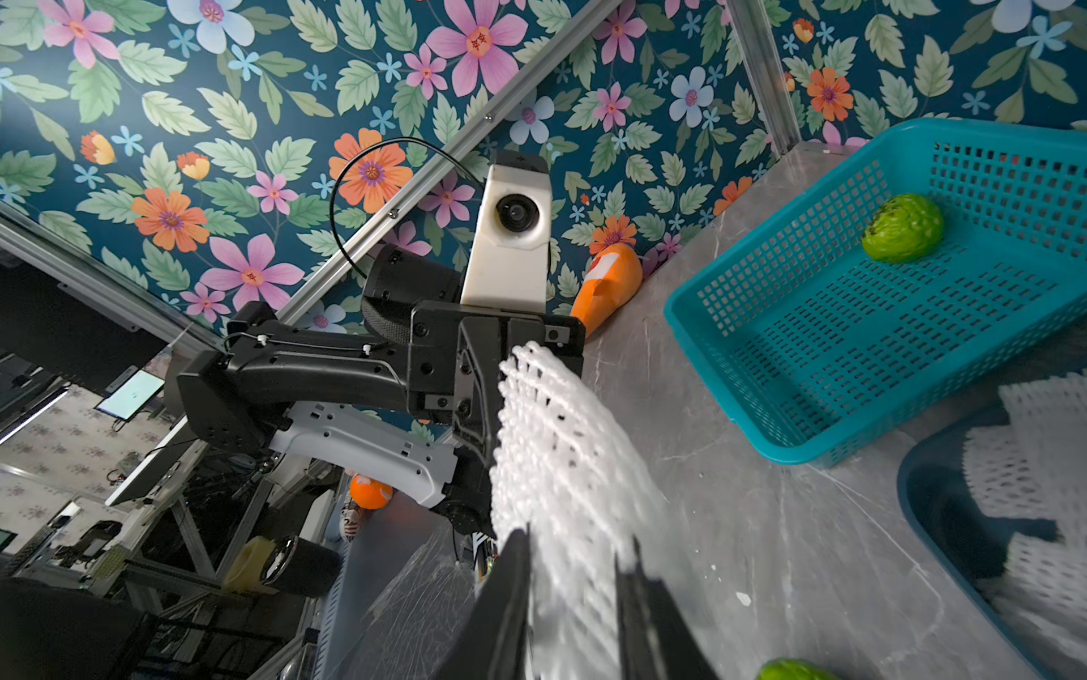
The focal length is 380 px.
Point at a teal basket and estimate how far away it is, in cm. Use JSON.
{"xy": [828, 341], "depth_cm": 45.5}
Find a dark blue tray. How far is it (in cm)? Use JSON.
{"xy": [964, 536], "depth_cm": 29.0}
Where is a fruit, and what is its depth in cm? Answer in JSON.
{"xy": [903, 232], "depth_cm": 41.7}
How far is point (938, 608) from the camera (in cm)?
28.1
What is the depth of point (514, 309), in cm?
22.2
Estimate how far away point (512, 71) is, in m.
0.60
